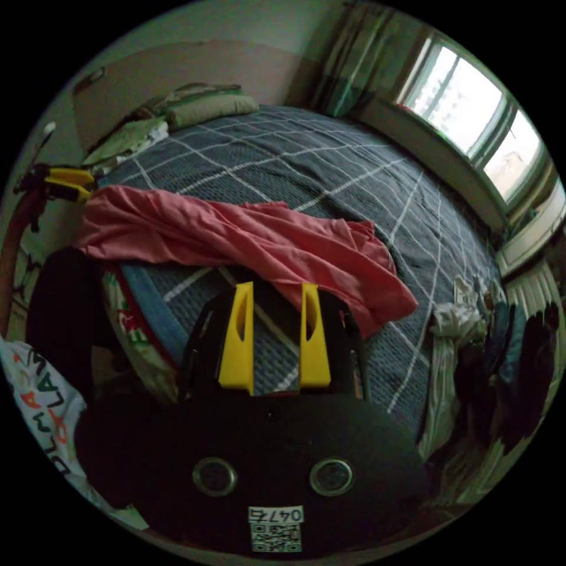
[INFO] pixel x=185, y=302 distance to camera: 19 cm
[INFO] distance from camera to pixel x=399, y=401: 21 cm
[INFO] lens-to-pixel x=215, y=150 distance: 35 cm
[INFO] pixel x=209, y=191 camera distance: 28 cm
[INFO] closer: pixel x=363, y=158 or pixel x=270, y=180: pixel x=270, y=180
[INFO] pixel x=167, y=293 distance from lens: 19 cm
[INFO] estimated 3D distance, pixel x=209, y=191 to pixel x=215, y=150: 22 cm
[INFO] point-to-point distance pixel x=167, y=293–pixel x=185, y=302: 3 cm
